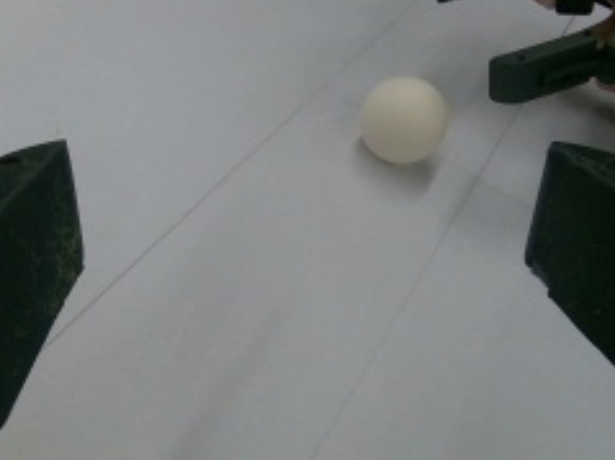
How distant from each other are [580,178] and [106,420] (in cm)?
15.0

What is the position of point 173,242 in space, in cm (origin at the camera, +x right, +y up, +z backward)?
(-5.3, -0.5, -21.7)

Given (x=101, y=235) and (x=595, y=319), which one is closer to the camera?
(x=595, y=319)

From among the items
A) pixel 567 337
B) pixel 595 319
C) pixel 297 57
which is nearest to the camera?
pixel 595 319

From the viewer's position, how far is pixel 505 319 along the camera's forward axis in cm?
23.7

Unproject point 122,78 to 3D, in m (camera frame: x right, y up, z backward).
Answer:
(-0.090, 0.074, -0.264)

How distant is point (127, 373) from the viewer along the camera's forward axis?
182 mm

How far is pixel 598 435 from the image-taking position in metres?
0.21

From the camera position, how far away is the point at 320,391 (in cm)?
19.7

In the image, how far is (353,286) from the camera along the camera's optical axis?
0.745 feet

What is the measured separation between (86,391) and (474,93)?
26.4 cm

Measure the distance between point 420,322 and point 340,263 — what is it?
3.9 centimetres

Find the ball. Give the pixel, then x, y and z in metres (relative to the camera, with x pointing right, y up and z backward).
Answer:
(405, 119), at (0.042, 0.049, -0.248)

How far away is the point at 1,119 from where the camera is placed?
0.23 metres

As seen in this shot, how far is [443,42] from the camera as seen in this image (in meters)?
0.36

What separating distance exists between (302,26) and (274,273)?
175mm

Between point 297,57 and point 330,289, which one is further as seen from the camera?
point 297,57

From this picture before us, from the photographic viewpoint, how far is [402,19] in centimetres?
36.3
